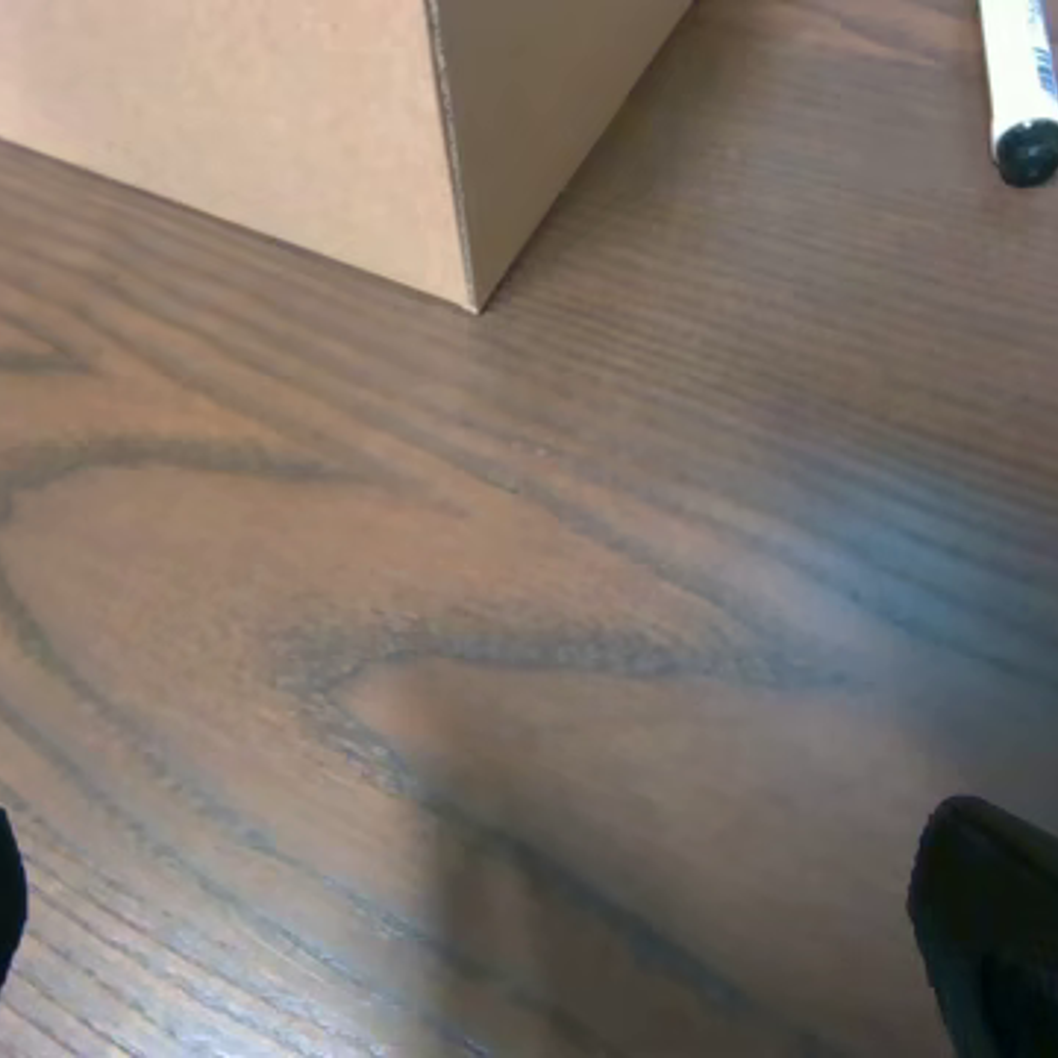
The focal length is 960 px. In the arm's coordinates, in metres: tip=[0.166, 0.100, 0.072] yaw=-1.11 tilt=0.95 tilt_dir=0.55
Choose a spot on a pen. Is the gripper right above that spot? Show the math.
Pen: at (1024, 77)
Spot straight below the gripper: (514, 959)
Error right in the image ≈ 0.133 m
Error up in the image ≈ 0.198 m
Image right, in the arm's axes = (cos(yaw), sin(yaw)) = (cos(-1.11), sin(-1.11)) = (0.445, -0.896)
Image up, in the arm's axes = (-sin(yaw), cos(yaw)) = (0.896, 0.445)
Move = error right * image right + error up * image up = 0.133 * (0.445, -0.896) + 0.198 * (0.896, 0.445) = (0.237, -0.031) m
Target = tip + move = (0.166, 0.100) + (0.237, -0.031) = (0.403, 0.069) m
Length of the move = sqrt(0.237^2 + (-0.031)^2) = 0.239 m
Lined up (within 0.02 m)? 0.239 >= 0.02, so no
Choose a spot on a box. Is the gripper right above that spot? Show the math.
Box: at (377, 127)
Spot straight below the gripper: (514, 959)
Error right in the image ≈ -0.021 m
Error up in the image ≈ 0.152 m
Image right, in the arm's axes = (cos(yaw), sin(yaw)) = (cos(-1.11), sin(-1.11)) = (0.445, -0.896)
Image up, in the arm's axes = (-sin(yaw), cos(yaw)) = (0.896, 0.445)
Move = error right * image right + error up * image up = -0.021 * (0.445, -0.896) + 0.152 * (0.896, 0.445) = (0.127, 0.086) m
Target = tip + move = (0.166, 0.100) + (0.127, 0.086) = (0.293, 0.186) m
Length of the move = sqrt(0.127^2 + 0.086^2) = 0.153 m
Lined up (within 0.02 m)? 0.153 >= 0.02, so no
